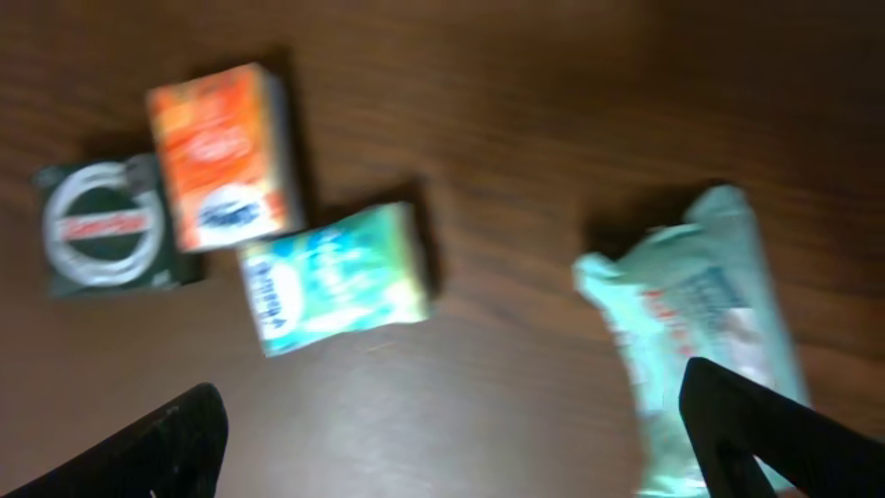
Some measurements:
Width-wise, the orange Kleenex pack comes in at 56 mm.
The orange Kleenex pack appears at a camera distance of 191 mm.
